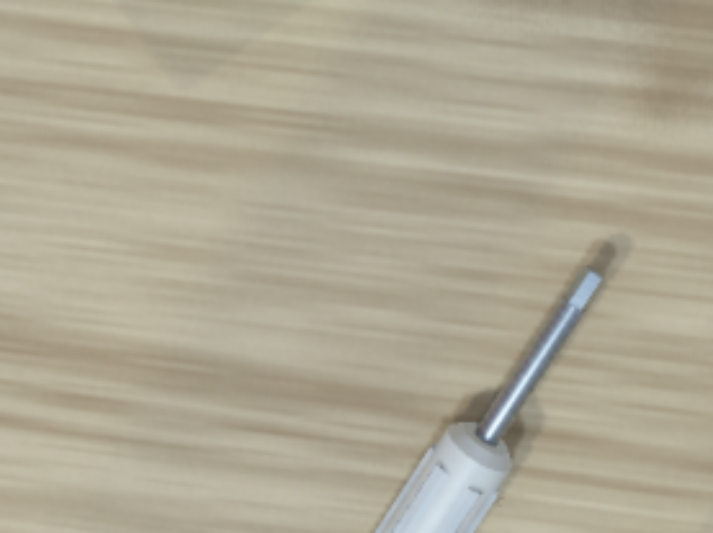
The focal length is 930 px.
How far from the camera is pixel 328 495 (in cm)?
27.1

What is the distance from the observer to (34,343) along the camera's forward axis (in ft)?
0.926

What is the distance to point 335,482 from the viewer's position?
0.270 metres

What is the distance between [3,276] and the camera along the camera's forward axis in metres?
0.280

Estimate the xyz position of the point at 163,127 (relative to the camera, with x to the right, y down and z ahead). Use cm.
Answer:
(-5.0, -3.7, 26.1)

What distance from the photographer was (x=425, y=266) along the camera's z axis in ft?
0.827

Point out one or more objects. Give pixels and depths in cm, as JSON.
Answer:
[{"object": "screwdriver", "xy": [456, 477], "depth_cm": 24.0}]

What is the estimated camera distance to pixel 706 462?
0.802 ft

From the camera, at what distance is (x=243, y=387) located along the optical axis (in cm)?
27.1

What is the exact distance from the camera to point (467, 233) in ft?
0.813
